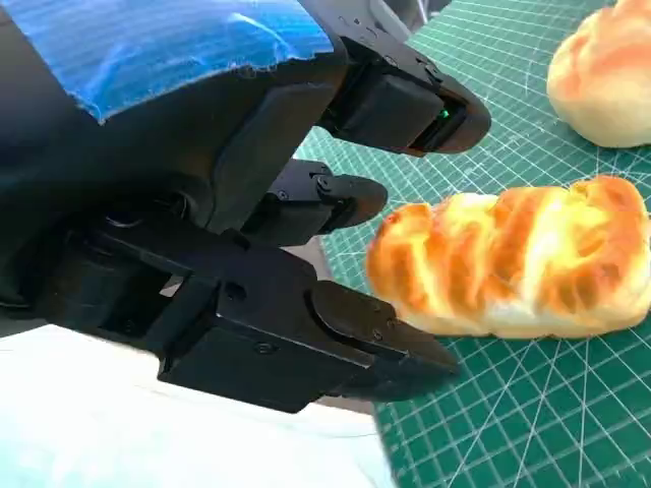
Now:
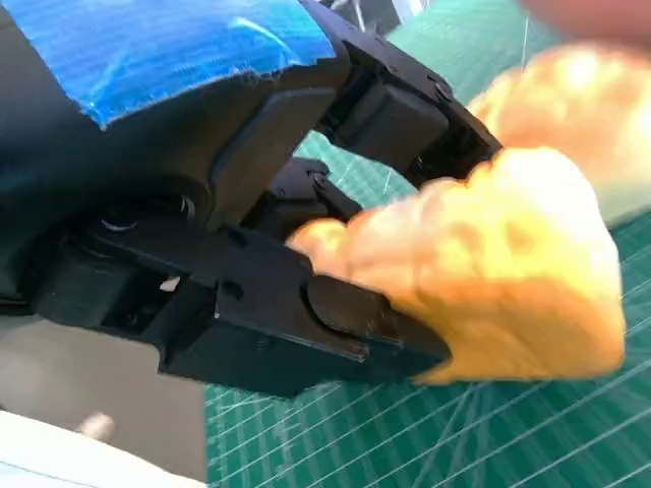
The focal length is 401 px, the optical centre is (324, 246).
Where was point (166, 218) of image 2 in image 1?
on the gripper
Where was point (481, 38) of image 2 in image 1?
out of view
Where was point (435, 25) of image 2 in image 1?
out of view
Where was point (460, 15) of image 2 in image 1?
out of view
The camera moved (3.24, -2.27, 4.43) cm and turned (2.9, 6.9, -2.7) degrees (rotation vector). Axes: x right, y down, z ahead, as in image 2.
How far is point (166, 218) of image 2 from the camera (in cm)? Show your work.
In image 1: it moves with the camera, so can't triangulate
Estimated depth ≈ 6.6 cm
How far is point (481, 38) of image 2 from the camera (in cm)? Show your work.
In image 1: out of view, so can't triangulate
Estimated depth ≈ 29.7 cm
